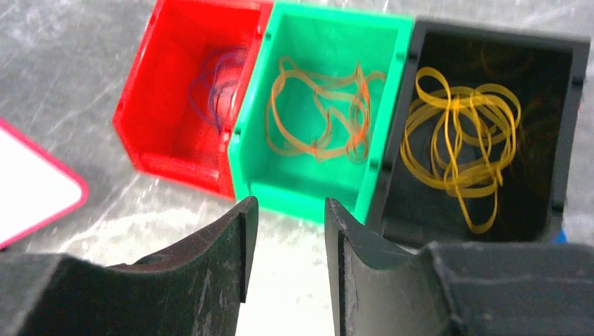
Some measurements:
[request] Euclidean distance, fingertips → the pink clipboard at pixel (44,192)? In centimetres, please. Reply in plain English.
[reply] Distance from the claw tips to the pink clipboard at pixel (44,192) is estimated at 29.6 centimetres.
